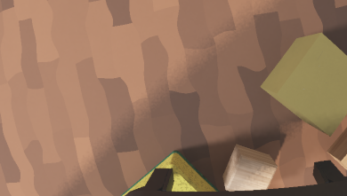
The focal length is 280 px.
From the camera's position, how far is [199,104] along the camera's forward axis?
22.1 cm

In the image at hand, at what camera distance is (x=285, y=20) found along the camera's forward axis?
0.675 ft

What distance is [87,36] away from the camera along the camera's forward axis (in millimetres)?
223

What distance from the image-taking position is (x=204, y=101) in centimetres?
22.0

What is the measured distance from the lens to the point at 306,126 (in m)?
0.215

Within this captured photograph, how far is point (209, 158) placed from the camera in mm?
226

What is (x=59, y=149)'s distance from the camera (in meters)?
0.239

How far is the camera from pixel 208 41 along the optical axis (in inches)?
8.43
